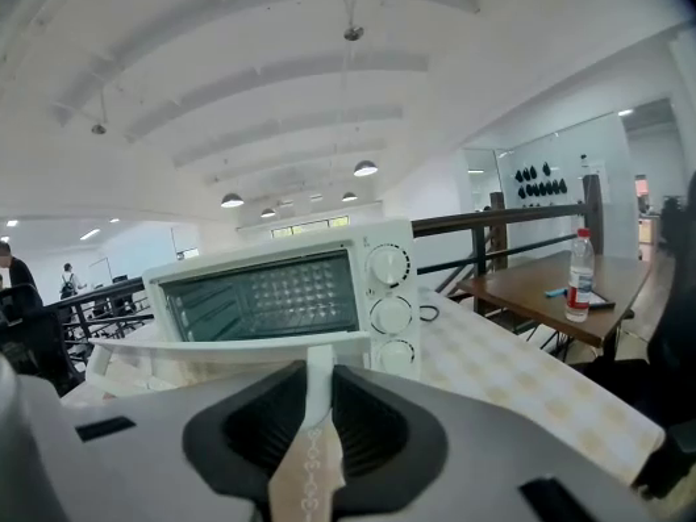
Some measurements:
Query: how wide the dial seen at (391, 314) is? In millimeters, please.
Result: Approx. 50 mm.
